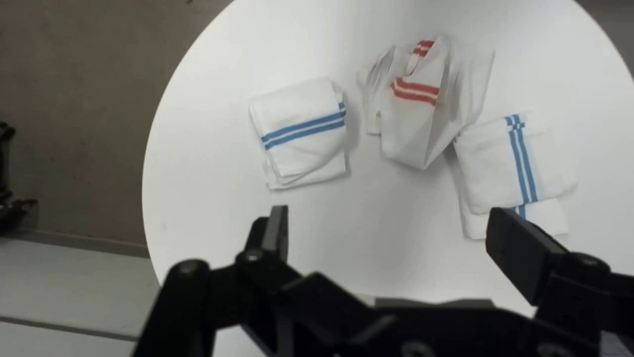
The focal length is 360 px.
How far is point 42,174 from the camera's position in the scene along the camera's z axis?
147.4 cm

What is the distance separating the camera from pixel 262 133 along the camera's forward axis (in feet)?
1.960

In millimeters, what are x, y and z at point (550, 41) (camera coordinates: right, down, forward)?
(385, -227, 602)

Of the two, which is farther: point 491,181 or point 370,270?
point 370,270

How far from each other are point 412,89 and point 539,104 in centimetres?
26.0

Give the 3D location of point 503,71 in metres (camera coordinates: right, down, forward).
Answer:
(0.314, -0.182, 0.613)

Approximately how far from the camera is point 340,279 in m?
0.700

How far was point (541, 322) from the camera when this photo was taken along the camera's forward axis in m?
0.082

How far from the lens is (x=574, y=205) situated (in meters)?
0.648

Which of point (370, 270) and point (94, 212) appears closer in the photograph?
point (370, 270)

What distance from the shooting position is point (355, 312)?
0.283ft

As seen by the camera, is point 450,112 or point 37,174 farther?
point 37,174

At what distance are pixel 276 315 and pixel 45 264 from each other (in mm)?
1560

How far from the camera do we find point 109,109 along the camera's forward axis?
1.400 meters

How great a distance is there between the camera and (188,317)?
90 millimetres

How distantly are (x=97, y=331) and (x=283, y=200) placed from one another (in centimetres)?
72.9

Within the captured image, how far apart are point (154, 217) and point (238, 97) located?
0.921ft

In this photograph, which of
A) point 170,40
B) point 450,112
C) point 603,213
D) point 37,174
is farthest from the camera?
point 37,174

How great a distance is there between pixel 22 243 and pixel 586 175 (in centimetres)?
183.0

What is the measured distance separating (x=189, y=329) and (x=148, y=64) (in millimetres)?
1479

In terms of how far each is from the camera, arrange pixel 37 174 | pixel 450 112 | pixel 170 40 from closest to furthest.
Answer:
1. pixel 450 112
2. pixel 170 40
3. pixel 37 174

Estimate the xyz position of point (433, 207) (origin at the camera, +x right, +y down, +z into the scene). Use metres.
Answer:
(0.212, 0.051, 0.664)

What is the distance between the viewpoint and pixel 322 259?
2.275 feet
